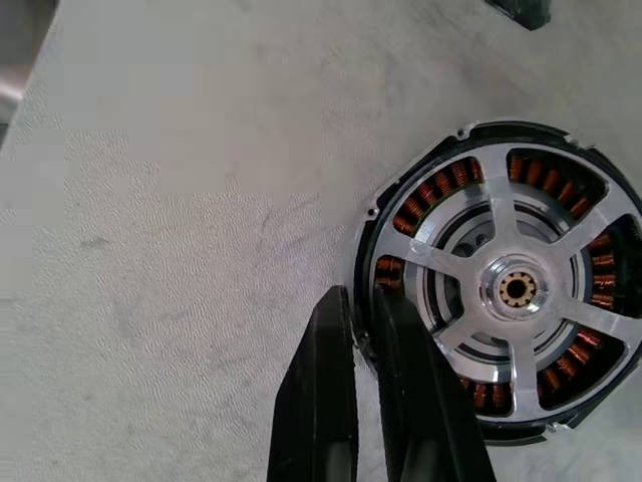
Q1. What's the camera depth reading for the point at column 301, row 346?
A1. 3.0 inches.

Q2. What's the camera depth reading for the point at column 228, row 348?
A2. 5.2 inches.

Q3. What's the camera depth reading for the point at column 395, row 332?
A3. 3.1 inches.

